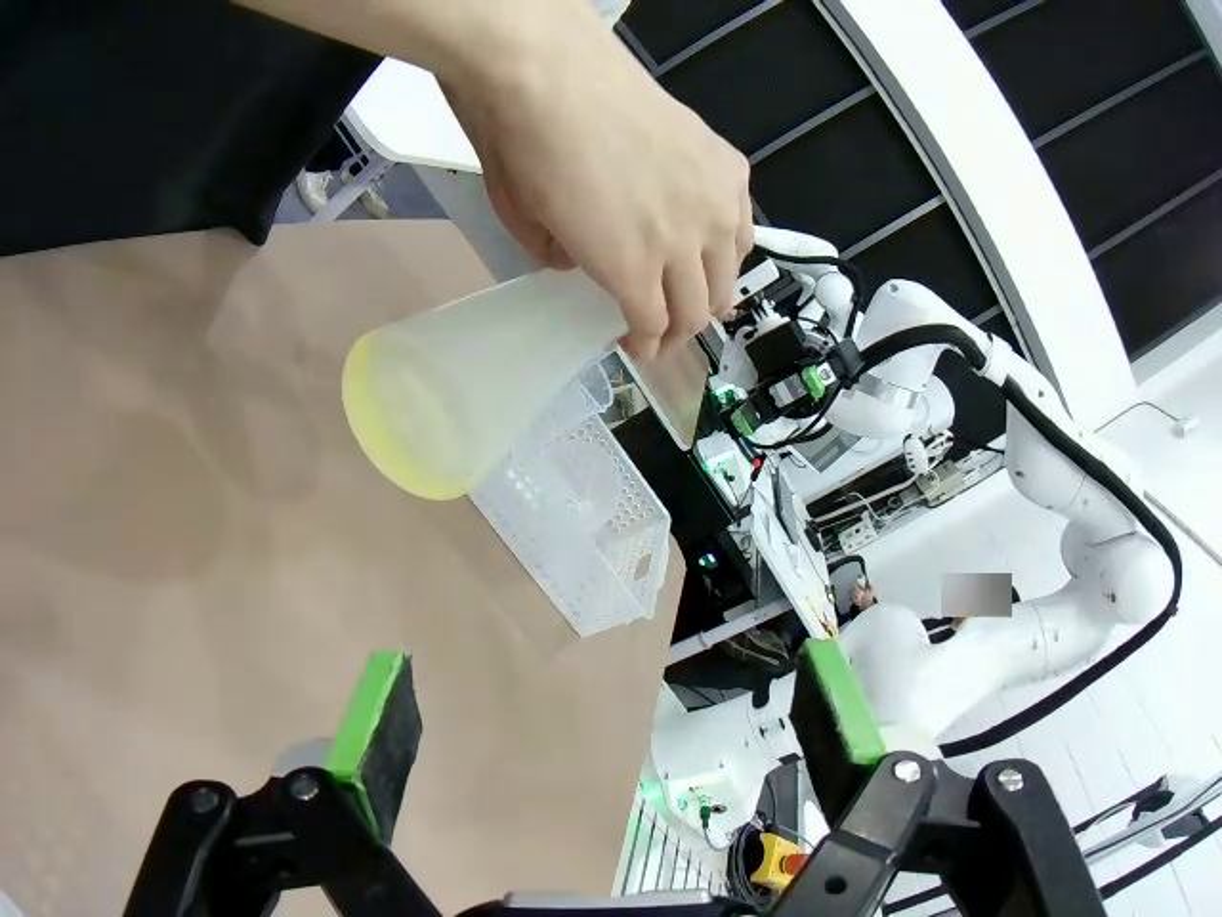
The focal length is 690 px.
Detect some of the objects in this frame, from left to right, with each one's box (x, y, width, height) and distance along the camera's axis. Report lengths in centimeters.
1. white table: [311, 59, 170, 163], 94.1 cm
2. white plastic basket: [472, 367, 198, 269], 76.3 cm
3. white table: [668, 460, 168, 205], 216.5 cm
4. yellow device: [750, 833, 60, 59], 89.6 cm
5. white table: [1100, 384, 122, 180], 299.6 cm

